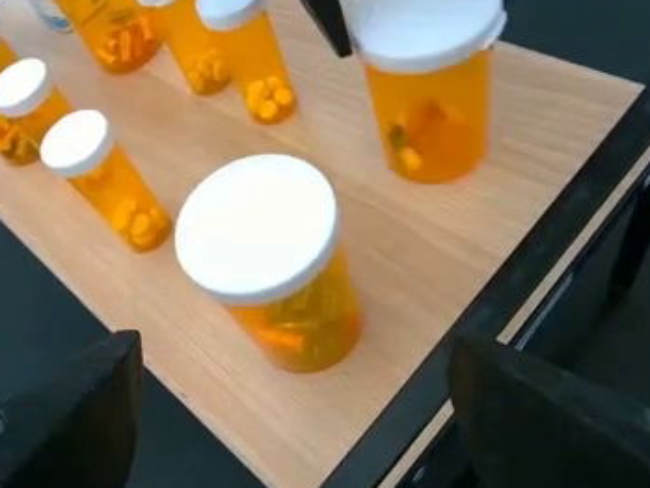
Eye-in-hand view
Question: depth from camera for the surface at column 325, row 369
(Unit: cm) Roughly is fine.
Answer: 21

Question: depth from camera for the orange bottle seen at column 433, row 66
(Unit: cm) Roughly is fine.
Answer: 19

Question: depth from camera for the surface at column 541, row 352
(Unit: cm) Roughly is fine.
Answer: 34

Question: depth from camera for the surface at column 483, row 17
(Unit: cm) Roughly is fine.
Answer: 18

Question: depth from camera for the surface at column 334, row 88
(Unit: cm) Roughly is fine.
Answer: 28

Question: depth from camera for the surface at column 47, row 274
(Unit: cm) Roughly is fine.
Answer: 44

